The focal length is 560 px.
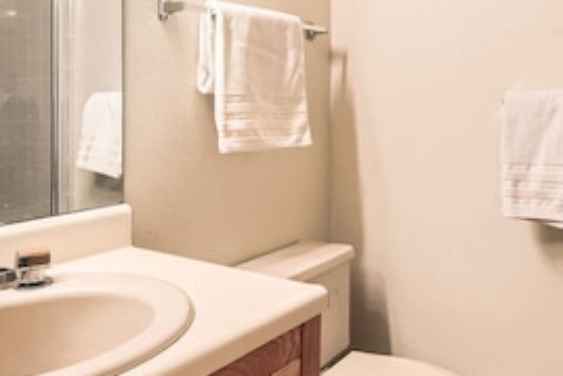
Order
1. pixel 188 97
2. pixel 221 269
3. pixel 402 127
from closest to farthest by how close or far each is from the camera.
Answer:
pixel 221 269
pixel 188 97
pixel 402 127

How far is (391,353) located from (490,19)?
1036mm

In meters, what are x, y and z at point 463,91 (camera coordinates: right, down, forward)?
(0.51, -0.27, 1.49)

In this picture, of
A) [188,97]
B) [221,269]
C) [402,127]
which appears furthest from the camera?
[402,127]

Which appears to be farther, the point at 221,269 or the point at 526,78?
the point at 526,78

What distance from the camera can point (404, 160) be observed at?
1.64 metres

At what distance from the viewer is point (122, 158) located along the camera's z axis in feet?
4.13

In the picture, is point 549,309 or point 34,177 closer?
point 34,177

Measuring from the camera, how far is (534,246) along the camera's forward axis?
1436 mm

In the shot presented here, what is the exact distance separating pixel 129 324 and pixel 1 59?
536 mm

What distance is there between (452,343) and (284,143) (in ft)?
2.45

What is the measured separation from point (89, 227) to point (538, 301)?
109cm

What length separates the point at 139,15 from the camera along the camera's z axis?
48.7 inches

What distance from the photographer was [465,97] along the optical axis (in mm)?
1488

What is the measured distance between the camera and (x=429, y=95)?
156 cm

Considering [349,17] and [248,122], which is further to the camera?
[349,17]

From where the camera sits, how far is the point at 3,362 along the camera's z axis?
0.94 meters

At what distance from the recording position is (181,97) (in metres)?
1.35

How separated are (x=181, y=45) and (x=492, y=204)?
2.97ft

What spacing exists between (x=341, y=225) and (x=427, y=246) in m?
0.30

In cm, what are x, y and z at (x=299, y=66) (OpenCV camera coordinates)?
(5, -34, 150)

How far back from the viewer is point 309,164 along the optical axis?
1745 millimetres

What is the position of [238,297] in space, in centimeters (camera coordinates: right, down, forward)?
(-6, 15, 90)
